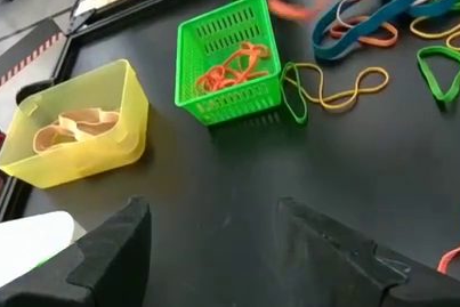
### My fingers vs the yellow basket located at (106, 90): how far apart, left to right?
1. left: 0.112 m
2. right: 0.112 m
1. left: 0.112 m

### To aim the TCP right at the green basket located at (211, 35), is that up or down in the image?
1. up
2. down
1. up

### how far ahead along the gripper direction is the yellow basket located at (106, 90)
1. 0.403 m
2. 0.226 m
1. 0.403 m

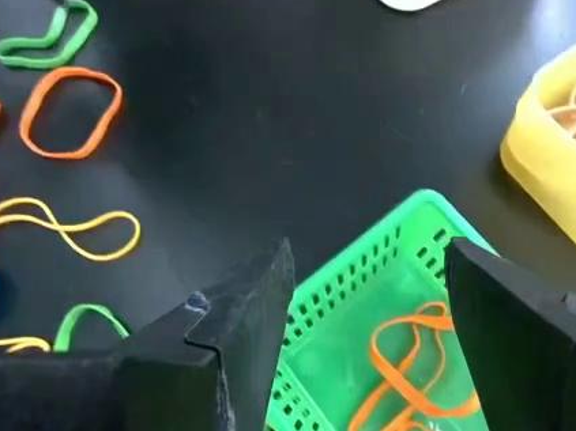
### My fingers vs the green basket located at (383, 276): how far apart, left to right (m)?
right: 0.015 m

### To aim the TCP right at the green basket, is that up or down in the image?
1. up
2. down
2. down

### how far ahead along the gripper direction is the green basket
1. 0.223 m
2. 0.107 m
2. 0.107 m

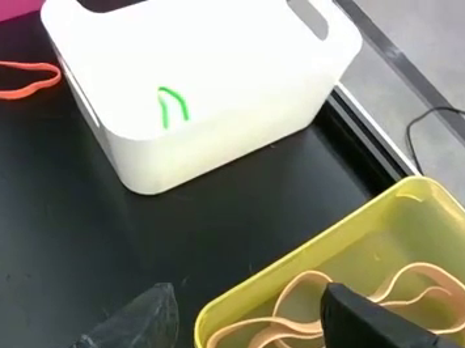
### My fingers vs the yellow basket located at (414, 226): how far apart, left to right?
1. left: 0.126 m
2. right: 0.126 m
2. right: 0.126 m

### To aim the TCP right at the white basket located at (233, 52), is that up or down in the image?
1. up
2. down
1. up

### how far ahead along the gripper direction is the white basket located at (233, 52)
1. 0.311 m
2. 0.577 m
1. 0.311 m

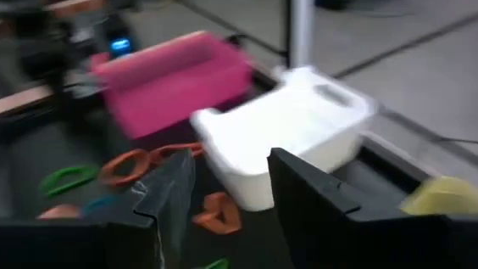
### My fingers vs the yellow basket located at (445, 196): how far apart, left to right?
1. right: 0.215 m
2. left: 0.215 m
1. right: 0.215 m

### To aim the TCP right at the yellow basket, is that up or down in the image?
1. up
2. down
2. down

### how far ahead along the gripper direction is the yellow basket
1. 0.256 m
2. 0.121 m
2. 0.121 m

